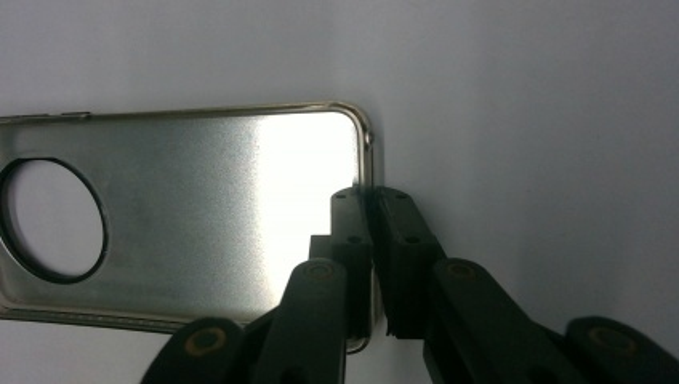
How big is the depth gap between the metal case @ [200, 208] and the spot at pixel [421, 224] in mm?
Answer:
37 millimeters
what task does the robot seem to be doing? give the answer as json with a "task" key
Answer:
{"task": "grasping or handling a phone case by its edge"}
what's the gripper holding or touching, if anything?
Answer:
looks like the edge of a phone case
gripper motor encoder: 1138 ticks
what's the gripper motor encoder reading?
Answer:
the gripper motor encoder reads 1138 ticks.
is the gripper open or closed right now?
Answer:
closed or nearly closed
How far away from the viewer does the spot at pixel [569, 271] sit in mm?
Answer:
104 millimeters
